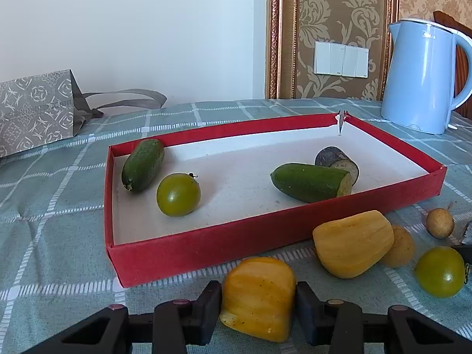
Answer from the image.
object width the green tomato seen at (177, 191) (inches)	1.4
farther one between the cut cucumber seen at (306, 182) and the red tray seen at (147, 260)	cut cucumber
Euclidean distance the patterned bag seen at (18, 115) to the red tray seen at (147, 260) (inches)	16.7
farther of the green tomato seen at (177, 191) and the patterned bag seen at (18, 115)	patterned bag
